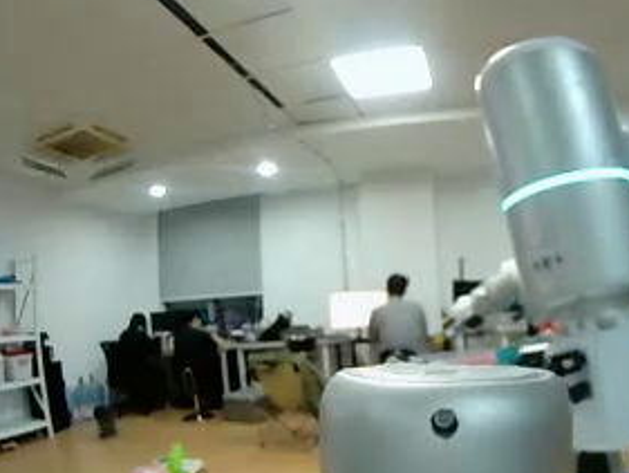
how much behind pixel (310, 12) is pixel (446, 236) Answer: Depth difference is 2.34 metres.
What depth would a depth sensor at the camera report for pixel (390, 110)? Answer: The camera is 3.80 metres from pixel (390, 110).
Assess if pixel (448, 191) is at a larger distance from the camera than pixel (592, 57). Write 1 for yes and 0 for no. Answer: 1
